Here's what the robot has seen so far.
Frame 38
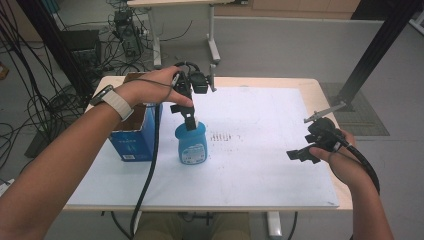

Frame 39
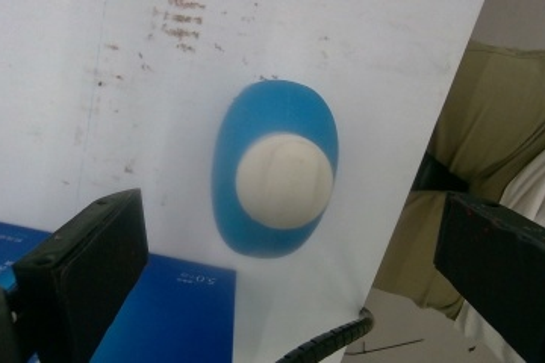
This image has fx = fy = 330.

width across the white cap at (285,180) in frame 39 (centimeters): 3.1
